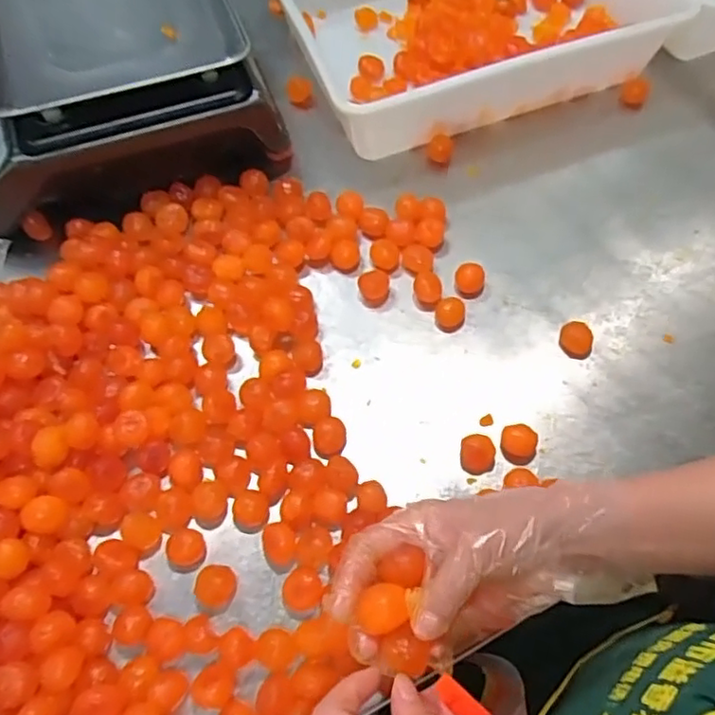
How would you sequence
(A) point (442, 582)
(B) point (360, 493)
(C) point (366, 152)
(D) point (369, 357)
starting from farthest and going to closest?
(C) point (366, 152) > (D) point (369, 357) > (B) point (360, 493) > (A) point (442, 582)

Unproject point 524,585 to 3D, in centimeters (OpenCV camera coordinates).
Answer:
(9.9, 13.5, 36.3)

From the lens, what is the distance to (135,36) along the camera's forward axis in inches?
23.58

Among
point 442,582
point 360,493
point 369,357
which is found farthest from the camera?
point 369,357

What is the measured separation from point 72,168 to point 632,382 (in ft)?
1.851

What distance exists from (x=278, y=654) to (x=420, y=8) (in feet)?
2.406

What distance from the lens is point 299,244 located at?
62.5 centimetres

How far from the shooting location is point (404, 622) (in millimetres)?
344

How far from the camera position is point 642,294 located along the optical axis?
2.002ft

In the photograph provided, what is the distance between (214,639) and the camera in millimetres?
463

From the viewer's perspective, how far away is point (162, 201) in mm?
645

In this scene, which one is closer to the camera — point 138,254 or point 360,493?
point 360,493

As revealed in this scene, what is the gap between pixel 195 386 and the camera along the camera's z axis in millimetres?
568

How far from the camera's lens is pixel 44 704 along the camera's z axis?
1.393ft

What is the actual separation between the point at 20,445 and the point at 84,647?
0.541 ft

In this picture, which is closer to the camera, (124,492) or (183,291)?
(124,492)

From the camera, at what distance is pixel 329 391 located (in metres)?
0.563

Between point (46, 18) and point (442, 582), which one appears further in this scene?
point (46, 18)

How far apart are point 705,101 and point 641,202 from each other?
176mm

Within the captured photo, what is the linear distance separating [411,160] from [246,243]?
213mm

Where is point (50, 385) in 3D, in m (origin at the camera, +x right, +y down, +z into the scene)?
(-0.263, 0.025, 0.556)

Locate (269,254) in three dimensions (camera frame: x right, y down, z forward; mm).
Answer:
(-86, -102, 631)

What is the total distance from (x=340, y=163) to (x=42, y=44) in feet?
0.970
